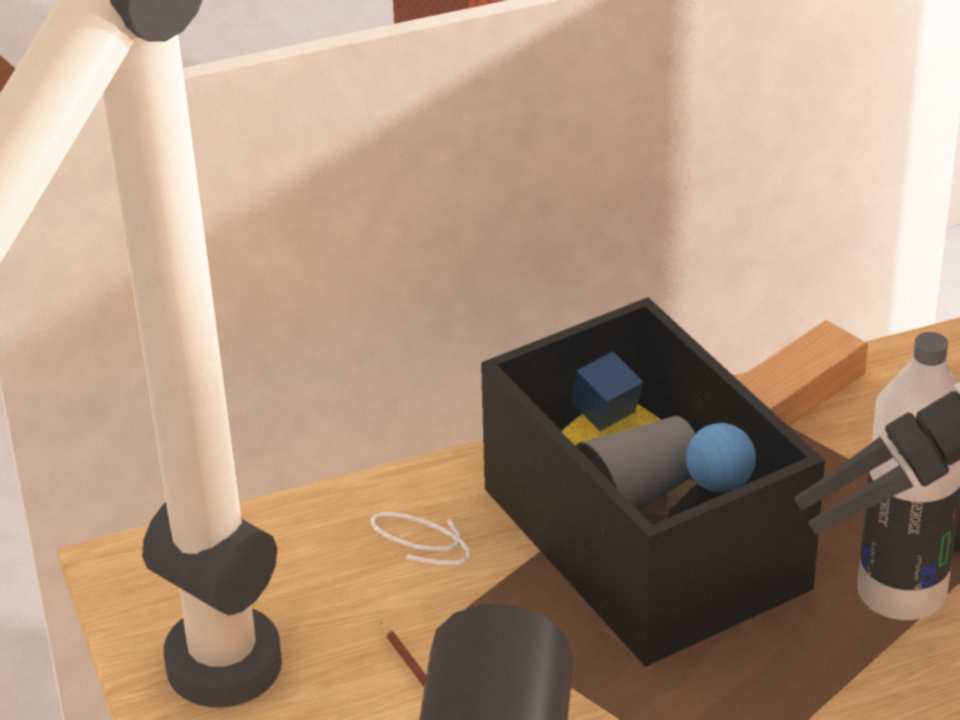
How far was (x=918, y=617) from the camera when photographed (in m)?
2.38

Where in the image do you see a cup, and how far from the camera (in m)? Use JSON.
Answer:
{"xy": [643, 459], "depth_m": 2.354}

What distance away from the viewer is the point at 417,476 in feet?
8.41

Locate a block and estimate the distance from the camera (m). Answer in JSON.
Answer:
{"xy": [808, 371], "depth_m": 2.608}

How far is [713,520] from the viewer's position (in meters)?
2.27

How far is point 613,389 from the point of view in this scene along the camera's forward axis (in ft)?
8.00

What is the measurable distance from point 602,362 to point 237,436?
1.561 feet

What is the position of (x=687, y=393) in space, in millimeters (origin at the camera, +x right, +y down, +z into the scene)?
(211, 34, 2484)

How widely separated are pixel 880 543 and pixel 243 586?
0.61 metres

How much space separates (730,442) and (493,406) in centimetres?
25.5

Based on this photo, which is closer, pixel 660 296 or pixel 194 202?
pixel 194 202

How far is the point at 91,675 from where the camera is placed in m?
2.85

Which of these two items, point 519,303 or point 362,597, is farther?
point 519,303

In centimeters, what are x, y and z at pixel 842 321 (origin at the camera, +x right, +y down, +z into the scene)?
(43.6, -4.6, 293.9)

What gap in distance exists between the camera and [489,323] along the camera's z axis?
2.75m

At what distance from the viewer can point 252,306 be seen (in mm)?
2614

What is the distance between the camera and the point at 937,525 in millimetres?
2306

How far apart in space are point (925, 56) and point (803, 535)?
26.03 inches
